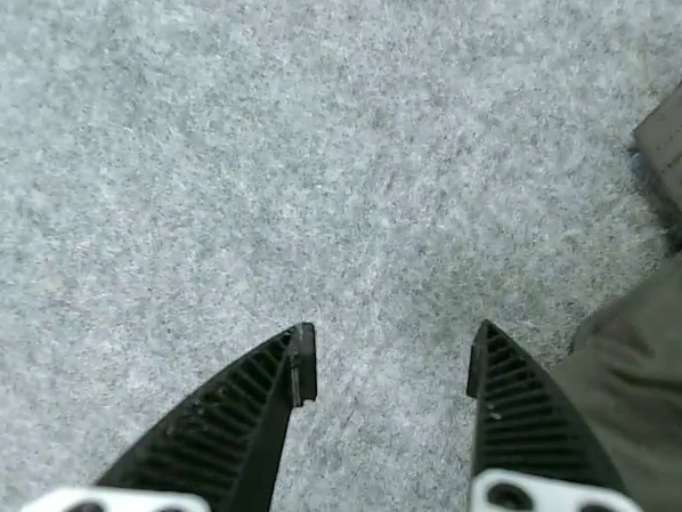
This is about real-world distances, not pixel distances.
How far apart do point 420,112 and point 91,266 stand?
129 millimetres

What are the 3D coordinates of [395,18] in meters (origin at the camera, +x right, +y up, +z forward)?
(0.018, 0.080, 0.175)

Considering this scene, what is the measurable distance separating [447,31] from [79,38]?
12.7 centimetres

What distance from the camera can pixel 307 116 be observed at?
0.588 feet

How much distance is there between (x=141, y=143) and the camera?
18.3 centimetres

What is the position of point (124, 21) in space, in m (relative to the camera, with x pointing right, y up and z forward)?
(-0.075, 0.081, 0.179)

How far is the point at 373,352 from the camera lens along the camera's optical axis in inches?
7.32

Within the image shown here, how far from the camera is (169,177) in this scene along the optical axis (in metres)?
0.183

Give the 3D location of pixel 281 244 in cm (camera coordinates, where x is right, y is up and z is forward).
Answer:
(-2.1, 0.4, 18.3)

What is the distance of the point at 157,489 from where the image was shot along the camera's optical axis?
0.258 feet

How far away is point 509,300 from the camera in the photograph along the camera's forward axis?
0.182 meters

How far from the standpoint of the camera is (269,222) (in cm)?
18.3

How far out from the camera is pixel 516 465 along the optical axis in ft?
0.270

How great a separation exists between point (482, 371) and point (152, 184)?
13.2cm

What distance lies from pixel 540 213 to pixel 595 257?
0.024 metres

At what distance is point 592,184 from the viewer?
6.97 inches

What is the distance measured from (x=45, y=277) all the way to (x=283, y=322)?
8.9 cm

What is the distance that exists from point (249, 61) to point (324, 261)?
0.074 metres
